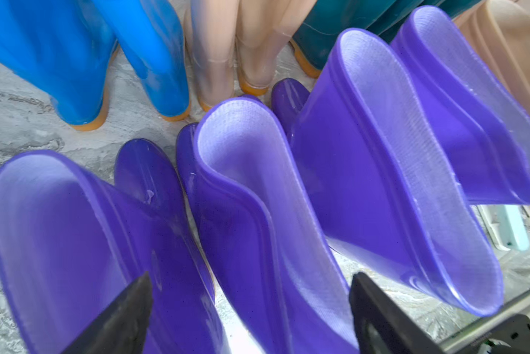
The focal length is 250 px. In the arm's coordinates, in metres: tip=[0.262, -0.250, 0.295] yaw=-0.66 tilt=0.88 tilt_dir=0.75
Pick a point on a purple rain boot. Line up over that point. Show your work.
Purple rain boot: at (396, 217)
Where the gripper would land: (214, 262)
Offset right in the picture ≈ 0.092 m
Offset up in the picture ≈ 0.028 m
Picture right, in the arm's axes = (cos(yaw), sin(yaw)) = (cos(-0.66), sin(-0.66)) = (0.790, -0.613)
Picture up, in the arm's axes = (-sin(yaw), cos(yaw)) = (0.613, 0.790)
Move = offset right × picture right + offset up × picture up = 0.092 × (0.790, -0.613) + 0.028 × (0.613, 0.790) = (0.090, -0.034) m
New position = tip + move = (0.262, -0.250) + (0.090, -0.034) = (0.352, -0.284) m
Distance to move = √(0.090² + (-0.034)²) = 0.096 m
Lined up before the move (within 0.02 m)? 0.096 ≥ 0.02, so no
